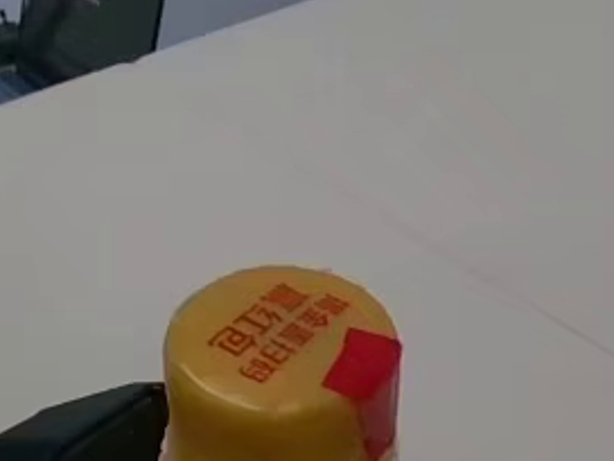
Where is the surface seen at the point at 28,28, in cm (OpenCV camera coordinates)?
(-30.1, -21.7, 101.8)

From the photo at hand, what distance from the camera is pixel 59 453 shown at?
0.245ft

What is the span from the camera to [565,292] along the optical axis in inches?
15.05

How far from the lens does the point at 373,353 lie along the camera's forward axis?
0.313ft

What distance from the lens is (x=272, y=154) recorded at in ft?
1.763

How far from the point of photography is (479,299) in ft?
1.271

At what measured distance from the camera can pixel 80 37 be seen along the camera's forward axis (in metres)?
0.959

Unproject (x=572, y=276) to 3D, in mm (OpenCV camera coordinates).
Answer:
(119, 21, 392)

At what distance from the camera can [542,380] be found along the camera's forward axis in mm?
336

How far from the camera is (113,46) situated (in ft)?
3.033

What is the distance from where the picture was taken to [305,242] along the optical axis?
0.447 metres
